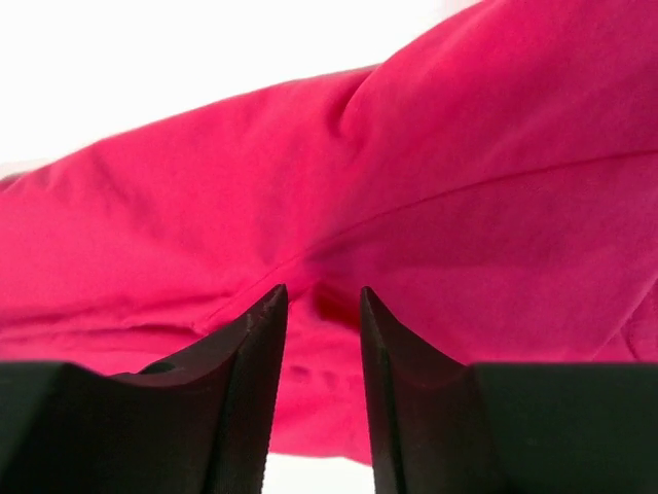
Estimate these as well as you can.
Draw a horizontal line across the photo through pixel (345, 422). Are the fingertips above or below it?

above

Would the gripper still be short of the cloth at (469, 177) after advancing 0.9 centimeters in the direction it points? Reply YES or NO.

YES

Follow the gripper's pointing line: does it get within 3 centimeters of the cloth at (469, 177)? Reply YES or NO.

NO

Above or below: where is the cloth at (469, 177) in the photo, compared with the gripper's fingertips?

above

